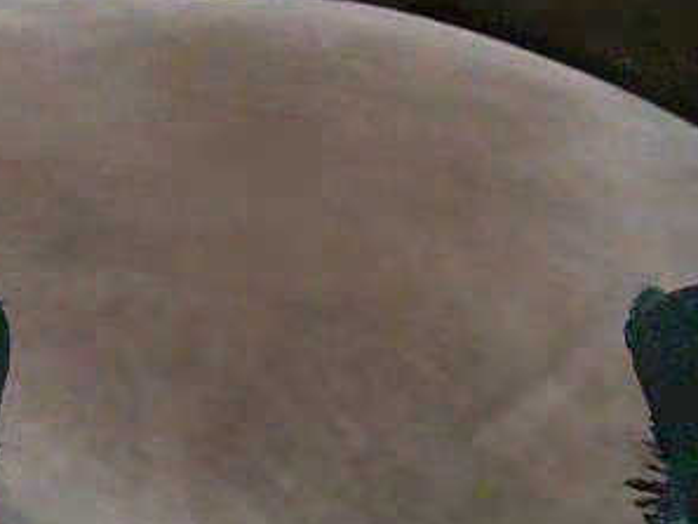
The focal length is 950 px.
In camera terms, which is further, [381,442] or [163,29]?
[163,29]

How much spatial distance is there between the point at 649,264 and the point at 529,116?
15.0 centimetres

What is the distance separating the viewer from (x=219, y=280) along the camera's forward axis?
386 millimetres

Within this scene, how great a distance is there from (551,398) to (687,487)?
0.878 feet

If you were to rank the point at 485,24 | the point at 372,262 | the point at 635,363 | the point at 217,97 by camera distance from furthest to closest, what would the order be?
the point at 485,24, the point at 217,97, the point at 372,262, the point at 635,363

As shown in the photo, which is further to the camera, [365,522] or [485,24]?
[485,24]

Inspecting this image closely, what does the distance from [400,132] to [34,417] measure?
0.25 meters

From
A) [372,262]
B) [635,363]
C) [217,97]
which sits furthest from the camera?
[217,97]

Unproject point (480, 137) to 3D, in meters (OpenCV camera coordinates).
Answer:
(0.070, -0.068, 0.527)

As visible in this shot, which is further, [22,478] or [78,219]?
[78,219]

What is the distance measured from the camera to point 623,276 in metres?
0.44

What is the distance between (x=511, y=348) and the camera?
37.7 centimetres

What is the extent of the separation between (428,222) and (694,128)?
0.899ft

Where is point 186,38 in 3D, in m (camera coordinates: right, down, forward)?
(-0.100, -0.138, 0.583)

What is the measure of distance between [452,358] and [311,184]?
12.1 centimetres

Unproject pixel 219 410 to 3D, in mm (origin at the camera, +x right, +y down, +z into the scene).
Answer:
(-46, 52, 340)

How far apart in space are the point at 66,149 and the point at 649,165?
1.049ft

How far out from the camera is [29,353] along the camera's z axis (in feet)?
1.18

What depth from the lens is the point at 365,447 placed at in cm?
33.4

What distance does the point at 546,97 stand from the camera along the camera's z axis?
610 mm

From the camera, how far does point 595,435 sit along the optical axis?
0.35 meters

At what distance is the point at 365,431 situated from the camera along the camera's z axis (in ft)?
1.11

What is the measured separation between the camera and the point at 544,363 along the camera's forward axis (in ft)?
1.23
